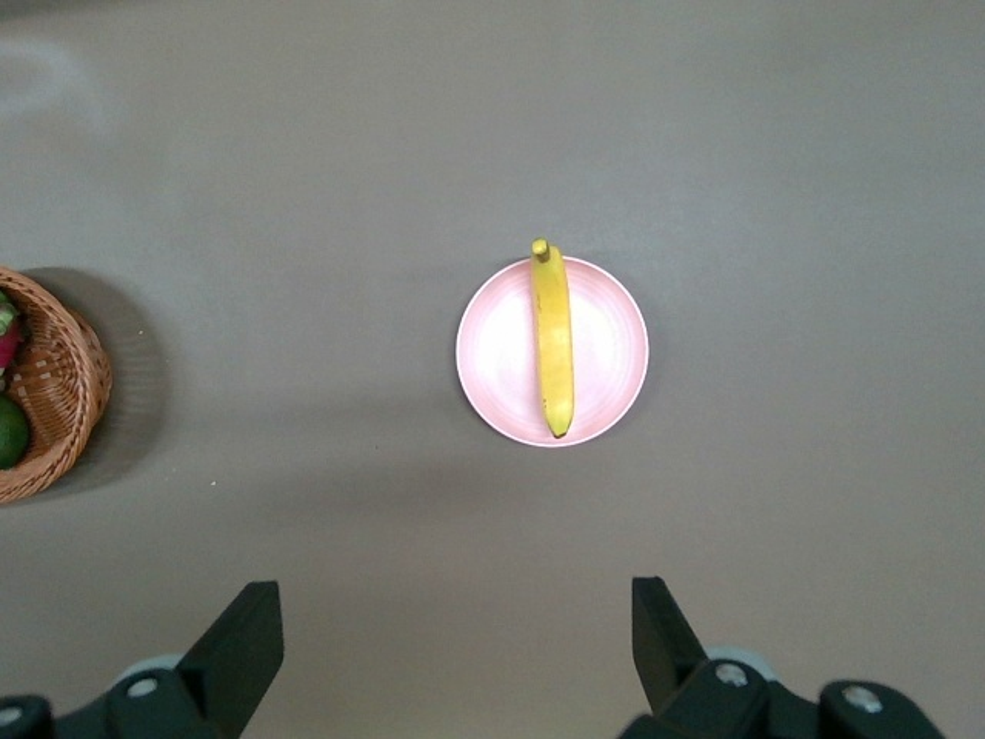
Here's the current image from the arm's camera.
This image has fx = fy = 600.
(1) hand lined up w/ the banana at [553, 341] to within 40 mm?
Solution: No
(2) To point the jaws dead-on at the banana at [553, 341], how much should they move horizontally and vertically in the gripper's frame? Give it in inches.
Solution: 2.7 in to the right; 1.6 in up
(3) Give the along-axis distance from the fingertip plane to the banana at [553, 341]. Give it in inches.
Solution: Around 16.5 in
